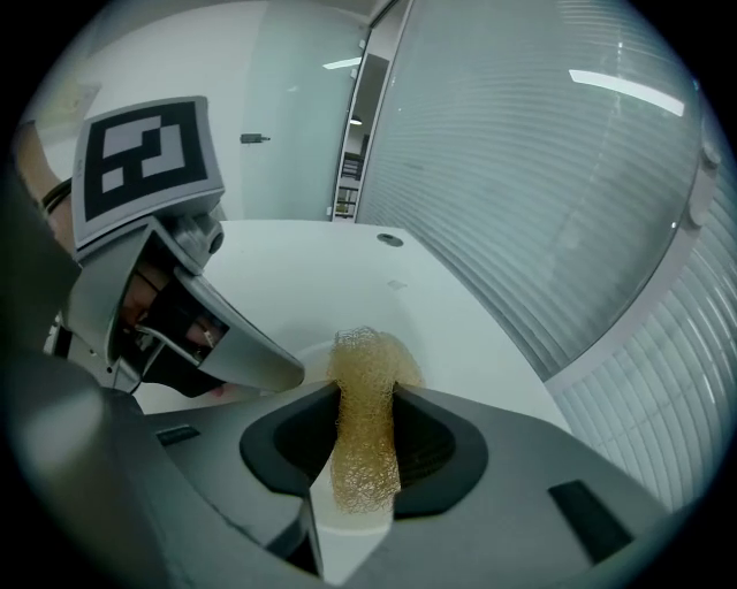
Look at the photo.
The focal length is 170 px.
Operator: Which is farther away in this picture, the spot at (471, 188) or the plate at pixel (318, 360)?
Robot: The spot at (471, 188).
Operator: Give me the range from the camera to the spot at (278, 197).
Robot: 143.5 centimetres.
Operator: Is the distance from the camera to the spot at (326, 146) greater than the distance to the spot at (235, 343)?
Robot: Yep.
Operator: How much farther than the spot at (290, 408) is the spot at (227, 258) from the camera?
Robot: 16.5 centimetres.
